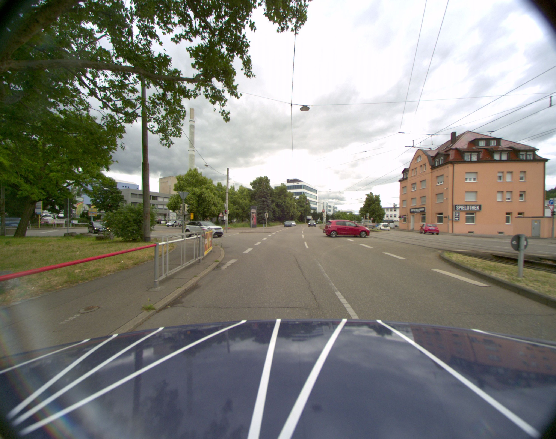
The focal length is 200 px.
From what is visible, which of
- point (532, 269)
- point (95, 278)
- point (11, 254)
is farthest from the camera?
point (11, 254)

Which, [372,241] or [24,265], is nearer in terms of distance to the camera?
[24,265]

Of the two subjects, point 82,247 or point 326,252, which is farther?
point 82,247

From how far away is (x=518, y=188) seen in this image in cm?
3142

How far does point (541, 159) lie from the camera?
30.9 meters

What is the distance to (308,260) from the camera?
826cm

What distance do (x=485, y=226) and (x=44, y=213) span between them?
252 feet

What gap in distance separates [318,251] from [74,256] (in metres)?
10.8

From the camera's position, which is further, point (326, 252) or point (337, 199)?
point (337, 199)

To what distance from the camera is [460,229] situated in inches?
1265

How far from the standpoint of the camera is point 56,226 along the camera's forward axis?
38010 mm

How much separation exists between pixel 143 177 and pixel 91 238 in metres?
10.8

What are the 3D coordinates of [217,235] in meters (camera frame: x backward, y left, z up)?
(-17.99, 5.69, -1.25)

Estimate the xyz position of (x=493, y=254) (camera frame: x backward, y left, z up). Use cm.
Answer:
(-984, -1083, -165)

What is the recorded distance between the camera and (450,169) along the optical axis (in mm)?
32220

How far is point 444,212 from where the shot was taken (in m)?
33.2

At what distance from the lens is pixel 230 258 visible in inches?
349

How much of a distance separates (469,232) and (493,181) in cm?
900

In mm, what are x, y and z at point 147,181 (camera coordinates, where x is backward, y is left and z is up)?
(-12173, 8218, 2495)

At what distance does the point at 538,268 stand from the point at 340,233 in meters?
9.98

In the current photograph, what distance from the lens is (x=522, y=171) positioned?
3133 cm

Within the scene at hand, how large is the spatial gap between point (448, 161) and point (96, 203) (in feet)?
238

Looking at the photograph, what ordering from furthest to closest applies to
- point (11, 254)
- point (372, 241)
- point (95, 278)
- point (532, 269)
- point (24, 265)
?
point (372, 241), point (11, 254), point (532, 269), point (24, 265), point (95, 278)
